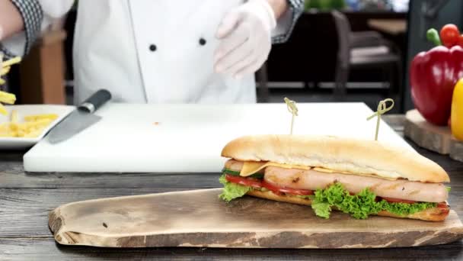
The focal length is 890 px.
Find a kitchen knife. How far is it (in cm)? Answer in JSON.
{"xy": [79, 117], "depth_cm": 150.9}
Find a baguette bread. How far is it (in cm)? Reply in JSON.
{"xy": [338, 155], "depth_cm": 114.6}
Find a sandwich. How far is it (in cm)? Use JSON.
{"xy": [336, 176], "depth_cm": 113.9}
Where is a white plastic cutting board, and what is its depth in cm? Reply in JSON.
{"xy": [191, 136], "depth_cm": 143.4}
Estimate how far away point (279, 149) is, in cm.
116.6
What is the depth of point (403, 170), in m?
1.126
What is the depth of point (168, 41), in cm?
166.9
